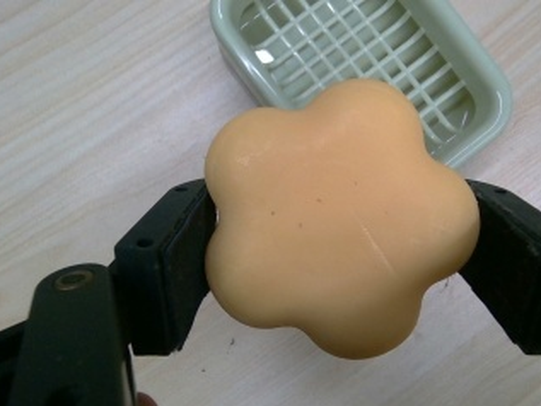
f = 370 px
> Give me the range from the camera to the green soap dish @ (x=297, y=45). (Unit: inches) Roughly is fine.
About 7 inches.
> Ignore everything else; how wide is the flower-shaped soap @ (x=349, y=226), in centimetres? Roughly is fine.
About 6 centimetres.
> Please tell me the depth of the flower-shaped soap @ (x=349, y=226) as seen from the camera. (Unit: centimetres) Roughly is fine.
About 8 centimetres.
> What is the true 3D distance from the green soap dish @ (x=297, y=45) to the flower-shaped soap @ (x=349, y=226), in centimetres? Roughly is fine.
About 12 centimetres.
